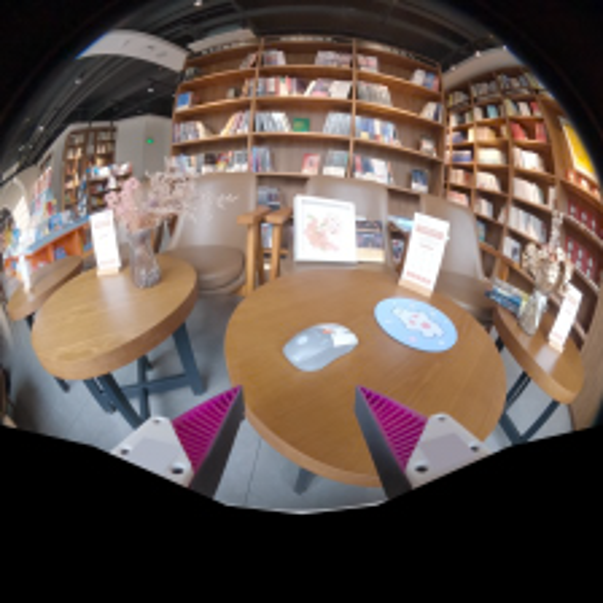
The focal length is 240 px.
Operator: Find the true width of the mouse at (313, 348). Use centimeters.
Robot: 5.8 cm
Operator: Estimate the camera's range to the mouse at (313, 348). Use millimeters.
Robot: 344 mm
